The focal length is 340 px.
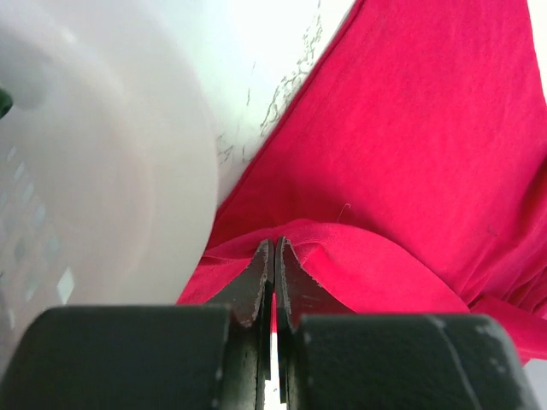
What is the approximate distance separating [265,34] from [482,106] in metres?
0.207

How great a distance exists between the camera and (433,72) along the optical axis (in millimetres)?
226

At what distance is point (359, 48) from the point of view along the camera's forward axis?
18.7cm

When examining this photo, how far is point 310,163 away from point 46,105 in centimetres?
13.3

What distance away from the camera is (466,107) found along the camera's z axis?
10.26 inches

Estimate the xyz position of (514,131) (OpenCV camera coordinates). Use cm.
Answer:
(22.4, -7.1, 31.4)

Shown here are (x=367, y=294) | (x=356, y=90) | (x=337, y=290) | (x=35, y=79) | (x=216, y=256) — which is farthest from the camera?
(x=367, y=294)

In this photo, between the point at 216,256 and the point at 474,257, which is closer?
the point at 216,256

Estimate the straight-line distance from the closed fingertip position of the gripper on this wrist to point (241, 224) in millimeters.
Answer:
49

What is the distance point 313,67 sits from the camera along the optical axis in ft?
0.586

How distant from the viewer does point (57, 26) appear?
0.390ft

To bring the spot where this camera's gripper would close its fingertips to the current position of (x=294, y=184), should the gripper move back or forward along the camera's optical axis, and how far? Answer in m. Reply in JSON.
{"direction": "forward", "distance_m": 0.052}

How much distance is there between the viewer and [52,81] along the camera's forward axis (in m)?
0.124

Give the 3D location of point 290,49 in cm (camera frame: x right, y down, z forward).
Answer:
(0.6, -7.9, 16.8)

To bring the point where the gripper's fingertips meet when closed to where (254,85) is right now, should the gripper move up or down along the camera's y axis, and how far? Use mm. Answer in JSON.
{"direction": "up", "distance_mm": 79}

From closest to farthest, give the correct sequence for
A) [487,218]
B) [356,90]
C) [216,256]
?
[216,256] → [356,90] → [487,218]

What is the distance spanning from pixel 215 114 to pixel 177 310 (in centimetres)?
14.0

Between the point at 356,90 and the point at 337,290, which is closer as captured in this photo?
the point at 356,90

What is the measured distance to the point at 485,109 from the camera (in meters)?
0.275

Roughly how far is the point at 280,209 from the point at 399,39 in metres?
0.125

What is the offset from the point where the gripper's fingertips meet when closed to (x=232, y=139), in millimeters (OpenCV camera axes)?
(-22, -53, 23)

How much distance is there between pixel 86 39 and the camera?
12.5 cm

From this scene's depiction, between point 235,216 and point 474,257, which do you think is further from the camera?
point 474,257

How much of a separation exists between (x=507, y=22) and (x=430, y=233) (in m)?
0.175

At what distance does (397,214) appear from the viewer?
27.0 cm

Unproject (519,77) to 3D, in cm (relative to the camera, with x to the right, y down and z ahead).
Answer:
(20.4, -11.0, 28.0)

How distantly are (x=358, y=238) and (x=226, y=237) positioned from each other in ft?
0.314
